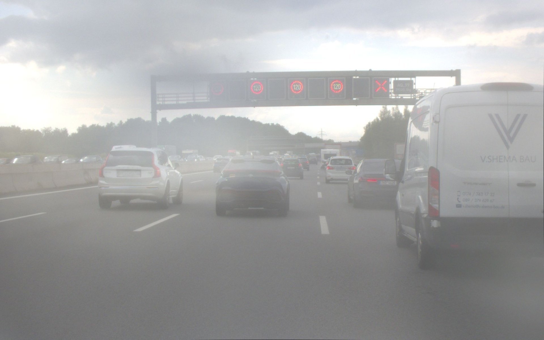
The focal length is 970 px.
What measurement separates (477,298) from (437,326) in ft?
7.72

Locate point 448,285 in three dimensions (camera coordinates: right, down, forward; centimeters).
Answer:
(216, 142, 1173)

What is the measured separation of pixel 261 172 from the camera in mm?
22862

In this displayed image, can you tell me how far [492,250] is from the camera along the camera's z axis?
11.4 m

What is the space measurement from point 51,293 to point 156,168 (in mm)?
14980

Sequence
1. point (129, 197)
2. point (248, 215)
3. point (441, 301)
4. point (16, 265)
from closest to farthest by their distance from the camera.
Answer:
point (441, 301) < point (16, 265) < point (248, 215) < point (129, 197)

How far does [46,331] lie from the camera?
8.41 meters

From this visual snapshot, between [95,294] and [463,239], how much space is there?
429 centimetres

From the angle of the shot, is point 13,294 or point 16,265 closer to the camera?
point 13,294

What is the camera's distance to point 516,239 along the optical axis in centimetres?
1137

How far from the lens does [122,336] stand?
8.30m

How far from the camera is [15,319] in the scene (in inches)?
357

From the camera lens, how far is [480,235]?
1139cm

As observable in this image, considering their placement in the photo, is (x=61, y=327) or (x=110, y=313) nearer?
(x=61, y=327)

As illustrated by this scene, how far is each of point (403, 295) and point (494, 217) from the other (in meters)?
1.41

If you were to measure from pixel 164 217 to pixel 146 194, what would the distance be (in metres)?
1.06

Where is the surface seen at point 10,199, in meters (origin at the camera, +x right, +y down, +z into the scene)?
(-8.84, 1.11, 33.09)

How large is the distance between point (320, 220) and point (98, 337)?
52.2 ft

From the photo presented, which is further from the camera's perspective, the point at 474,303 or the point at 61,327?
the point at 474,303

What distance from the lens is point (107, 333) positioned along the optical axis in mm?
8355

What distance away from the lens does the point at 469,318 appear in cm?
945

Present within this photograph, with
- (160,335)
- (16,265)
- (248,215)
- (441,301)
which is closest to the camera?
(160,335)

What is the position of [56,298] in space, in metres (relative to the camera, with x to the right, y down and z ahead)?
(-2.26, 1.39, 10.27)
